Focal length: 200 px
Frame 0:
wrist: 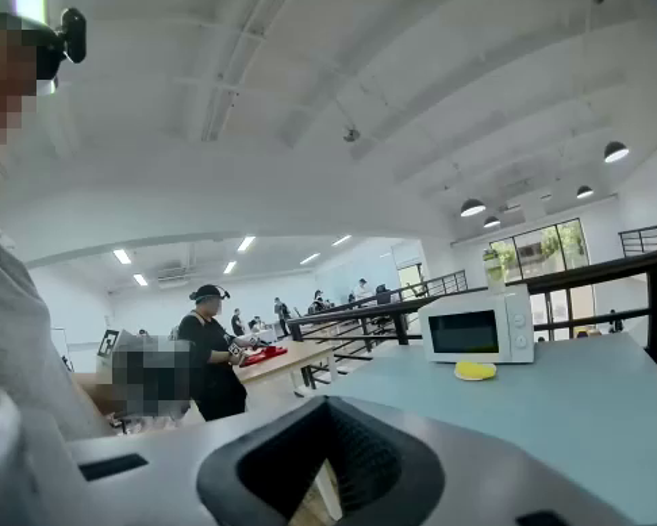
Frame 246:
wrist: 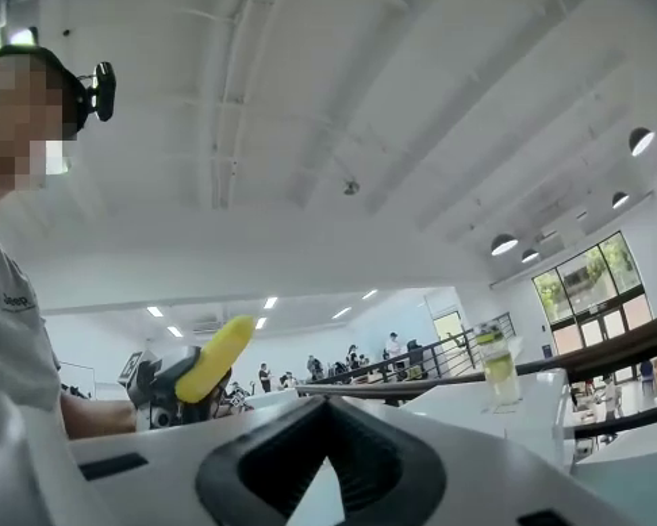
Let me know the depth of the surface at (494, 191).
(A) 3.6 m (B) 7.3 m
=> A
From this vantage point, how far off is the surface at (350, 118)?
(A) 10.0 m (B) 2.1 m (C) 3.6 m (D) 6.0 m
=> B
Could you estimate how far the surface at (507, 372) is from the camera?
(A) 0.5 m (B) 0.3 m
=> B
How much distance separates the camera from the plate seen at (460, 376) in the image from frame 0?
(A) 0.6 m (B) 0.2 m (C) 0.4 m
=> A
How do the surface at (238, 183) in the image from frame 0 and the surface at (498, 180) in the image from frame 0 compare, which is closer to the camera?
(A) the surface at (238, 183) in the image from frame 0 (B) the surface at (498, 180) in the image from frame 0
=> A
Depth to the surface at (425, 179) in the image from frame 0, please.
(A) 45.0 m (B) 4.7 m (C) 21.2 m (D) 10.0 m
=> B
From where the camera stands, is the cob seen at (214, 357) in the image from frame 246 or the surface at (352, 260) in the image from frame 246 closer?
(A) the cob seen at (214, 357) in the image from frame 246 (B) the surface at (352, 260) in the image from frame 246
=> A
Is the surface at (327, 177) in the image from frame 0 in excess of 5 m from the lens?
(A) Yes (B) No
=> B
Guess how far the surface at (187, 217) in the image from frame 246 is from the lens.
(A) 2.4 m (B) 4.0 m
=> A
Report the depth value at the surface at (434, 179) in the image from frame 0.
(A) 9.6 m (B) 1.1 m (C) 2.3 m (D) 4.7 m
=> D
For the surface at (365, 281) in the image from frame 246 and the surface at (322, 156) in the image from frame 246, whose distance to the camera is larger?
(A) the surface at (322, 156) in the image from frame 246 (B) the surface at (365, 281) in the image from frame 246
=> B
